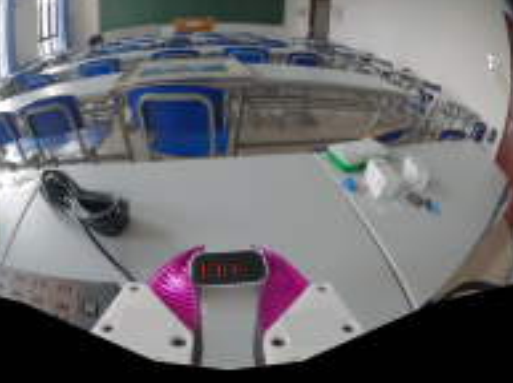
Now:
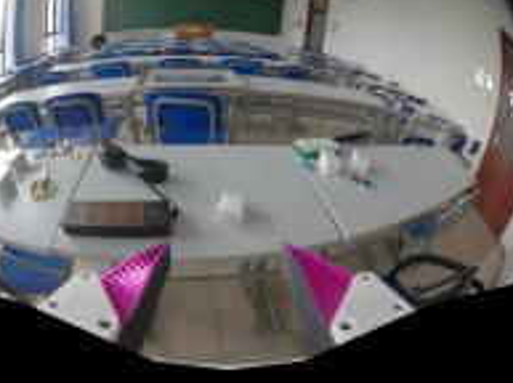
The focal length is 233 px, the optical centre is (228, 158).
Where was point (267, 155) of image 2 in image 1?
[290, 172]
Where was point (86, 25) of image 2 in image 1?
[82, 26]
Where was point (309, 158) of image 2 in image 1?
[352, 172]
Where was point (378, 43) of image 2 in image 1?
[387, 28]
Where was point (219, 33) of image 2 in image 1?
[220, 25]
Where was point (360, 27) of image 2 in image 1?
[366, 13]
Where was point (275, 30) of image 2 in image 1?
[277, 20]
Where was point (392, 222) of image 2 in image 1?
[458, 261]
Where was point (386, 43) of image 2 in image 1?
[395, 28]
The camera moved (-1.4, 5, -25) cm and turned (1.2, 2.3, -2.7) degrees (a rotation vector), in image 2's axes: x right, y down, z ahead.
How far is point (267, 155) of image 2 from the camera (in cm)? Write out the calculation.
Match in image 1: (290, 172)
Lens distortion: small
Without the rotation = (290, 172) rotated by (-1.2, -2.3, 2.7) degrees = (279, 179)
Parallax in y = 179 - 155 = 24 px
Pixels from centre = 179 - 158 = 21 px
Depth = (focal length * move down - pixels from centre * move ahead) / parallax = (233 * 5 - 21 * (-25)) / 24 = (1165 - (-525)) / 24 = 1690 / 24 = 70.4 cm
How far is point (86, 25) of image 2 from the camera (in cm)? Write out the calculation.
Match in image 1: (82, 26)
Lens distortion: too large to triangulate
Depth ≈ 499.1 cm
